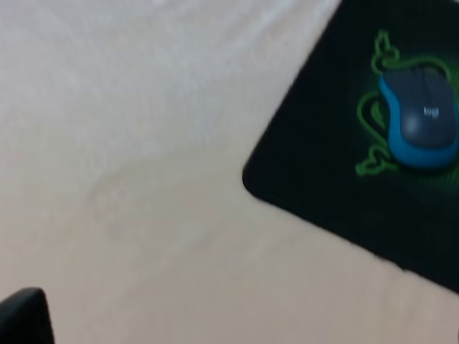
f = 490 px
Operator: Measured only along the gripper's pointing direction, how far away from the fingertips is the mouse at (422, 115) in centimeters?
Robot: 26 cm.
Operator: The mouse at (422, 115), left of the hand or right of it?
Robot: Right.
